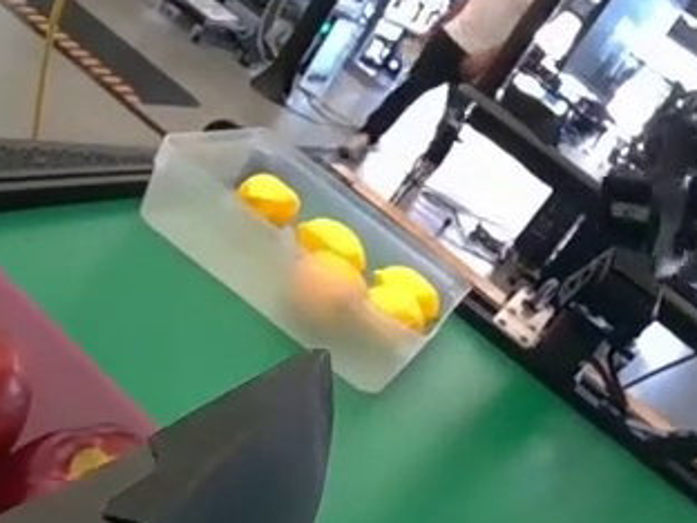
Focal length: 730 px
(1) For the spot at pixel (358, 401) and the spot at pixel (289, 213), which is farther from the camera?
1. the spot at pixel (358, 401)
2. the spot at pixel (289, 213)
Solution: 2. the spot at pixel (289, 213)
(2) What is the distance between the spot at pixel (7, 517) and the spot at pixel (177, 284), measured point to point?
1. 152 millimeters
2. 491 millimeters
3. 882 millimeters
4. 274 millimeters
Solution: 2. 491 millimeters
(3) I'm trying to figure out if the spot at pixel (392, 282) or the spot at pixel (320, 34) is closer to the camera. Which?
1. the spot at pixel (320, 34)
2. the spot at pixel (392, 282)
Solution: 2. the spot at pixel (392, 282)
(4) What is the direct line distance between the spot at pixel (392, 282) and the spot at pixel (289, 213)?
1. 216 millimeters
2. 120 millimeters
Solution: 2. 120 millimeters
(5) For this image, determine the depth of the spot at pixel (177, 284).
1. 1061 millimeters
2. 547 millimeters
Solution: 2. 547 millimeters
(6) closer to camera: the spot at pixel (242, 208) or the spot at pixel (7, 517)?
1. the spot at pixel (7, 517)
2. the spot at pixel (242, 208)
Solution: 1. the spot at pixel (7, 517)
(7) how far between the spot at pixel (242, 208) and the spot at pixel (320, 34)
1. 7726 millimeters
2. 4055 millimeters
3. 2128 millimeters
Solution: 2. 4055 millimeters
